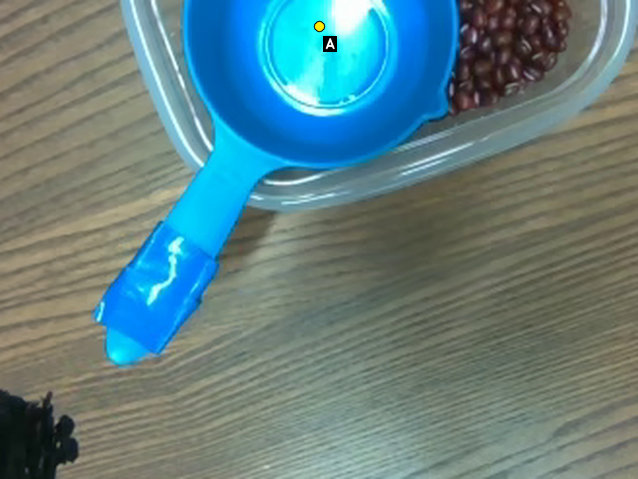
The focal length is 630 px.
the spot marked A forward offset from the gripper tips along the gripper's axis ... 15.7 centimetres
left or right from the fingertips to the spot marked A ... left
